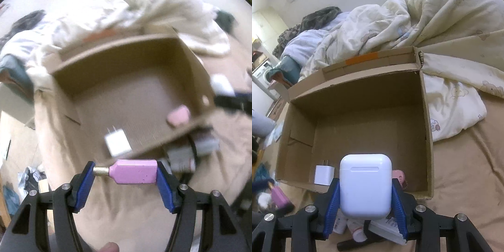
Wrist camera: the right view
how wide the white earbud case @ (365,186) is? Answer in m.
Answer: around 0.040 m
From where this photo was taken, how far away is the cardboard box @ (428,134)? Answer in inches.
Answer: around 6.6 in
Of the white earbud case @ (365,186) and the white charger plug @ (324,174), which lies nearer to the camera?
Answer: the white earbud case
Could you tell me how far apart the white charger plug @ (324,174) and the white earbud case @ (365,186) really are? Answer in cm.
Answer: around 20.3 cm
